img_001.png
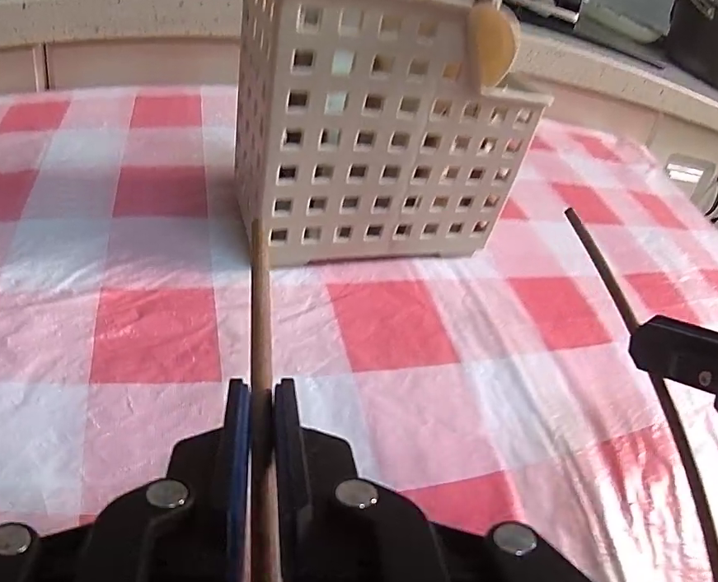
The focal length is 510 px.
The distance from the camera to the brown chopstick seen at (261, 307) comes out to 155 millimeters.
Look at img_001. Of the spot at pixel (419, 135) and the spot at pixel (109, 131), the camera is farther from the spot at pixel (109, 131).
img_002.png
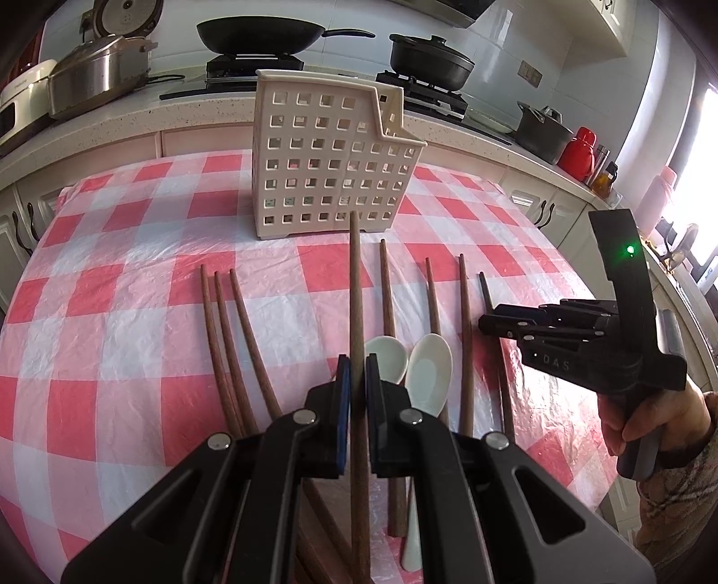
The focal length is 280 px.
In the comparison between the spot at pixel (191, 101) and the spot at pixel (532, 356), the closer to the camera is the spot at pixel (532, 356).
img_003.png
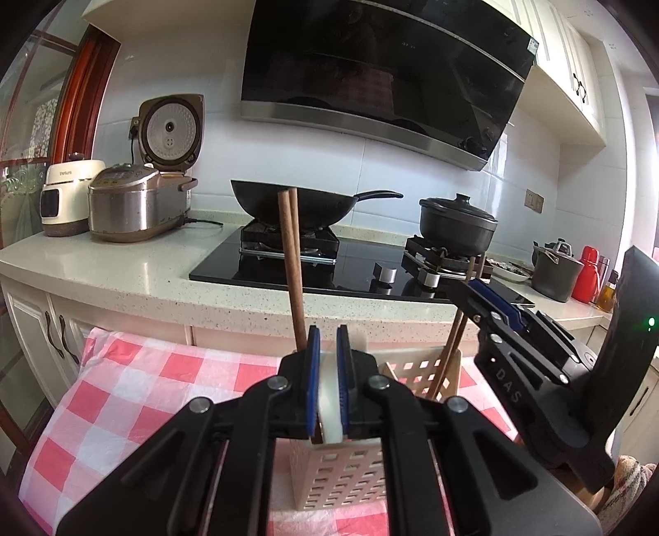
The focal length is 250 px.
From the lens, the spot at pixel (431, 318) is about 385 millimeters away.
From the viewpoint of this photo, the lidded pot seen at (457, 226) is 583 millimeters away.
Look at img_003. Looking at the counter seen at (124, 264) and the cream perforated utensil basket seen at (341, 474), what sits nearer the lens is the cream perforated utensil basket.
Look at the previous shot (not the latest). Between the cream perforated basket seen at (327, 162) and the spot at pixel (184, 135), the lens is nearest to the cream perforated basket seen at (327, 162).
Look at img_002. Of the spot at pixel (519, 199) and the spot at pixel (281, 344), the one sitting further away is the spot at pixel (519, 199).
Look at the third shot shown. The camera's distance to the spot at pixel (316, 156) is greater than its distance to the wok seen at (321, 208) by 314 millimeters.
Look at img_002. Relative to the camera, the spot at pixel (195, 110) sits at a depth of 278 millimeters.
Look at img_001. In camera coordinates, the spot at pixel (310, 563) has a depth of 66 millimeters.
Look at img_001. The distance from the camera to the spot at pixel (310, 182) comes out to 230 millimeters.
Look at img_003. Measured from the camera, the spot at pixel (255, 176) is 823 millimeters away.
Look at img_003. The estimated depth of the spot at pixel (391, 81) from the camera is 595 millimeters.
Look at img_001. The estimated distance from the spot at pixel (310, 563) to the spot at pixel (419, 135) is 201 millimeters.
